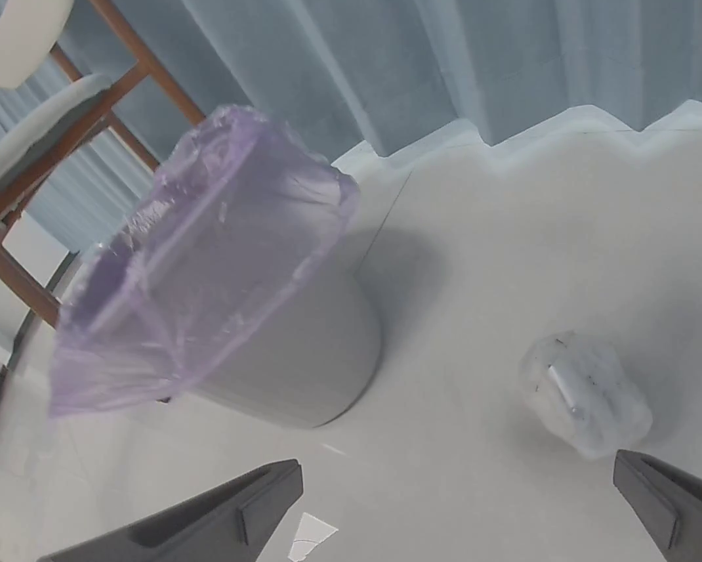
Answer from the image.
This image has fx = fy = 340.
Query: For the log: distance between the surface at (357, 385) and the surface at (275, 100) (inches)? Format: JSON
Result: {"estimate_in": 20.0}
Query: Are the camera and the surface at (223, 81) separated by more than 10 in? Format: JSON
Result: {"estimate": true}
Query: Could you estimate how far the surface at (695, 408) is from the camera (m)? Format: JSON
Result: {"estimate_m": 0.162}
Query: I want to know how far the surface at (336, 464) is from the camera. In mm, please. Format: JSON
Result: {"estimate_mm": 320}
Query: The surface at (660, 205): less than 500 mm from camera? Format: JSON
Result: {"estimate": true}
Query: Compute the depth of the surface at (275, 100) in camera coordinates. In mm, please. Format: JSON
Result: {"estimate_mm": 585}
